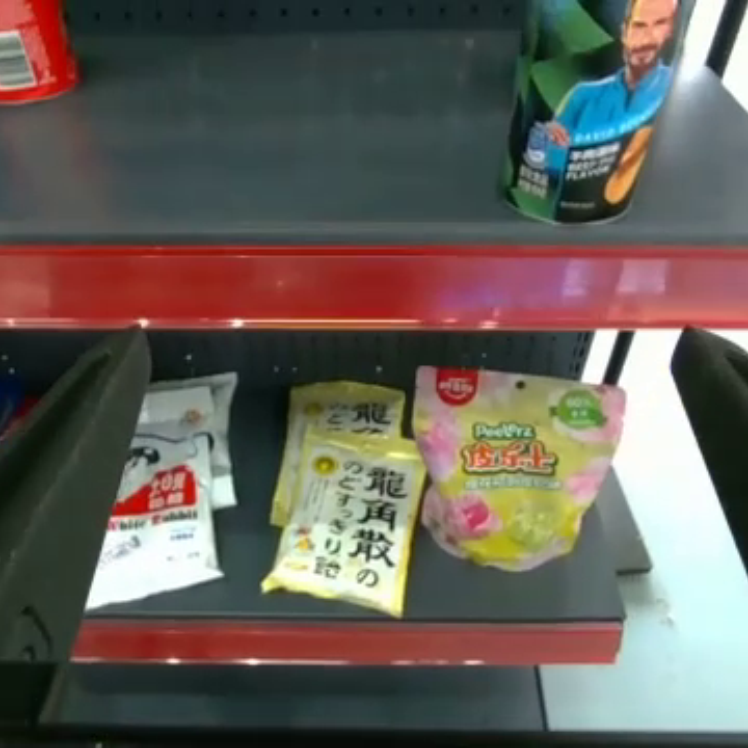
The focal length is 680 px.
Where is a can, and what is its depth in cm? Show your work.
Pixel: (599, 50)
Edges: (516, 85), (655, 120)
Size in the image = √((655 - 516)² + (120 - 85)²) = 143 px
True size ≈ 6.0 cm
Depth = focal length × true size / size in the image = 680 × 6.0 / 143 = 28.5 cm
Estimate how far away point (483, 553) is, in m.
0.640
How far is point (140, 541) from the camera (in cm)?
65.1
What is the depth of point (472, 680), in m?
0.977
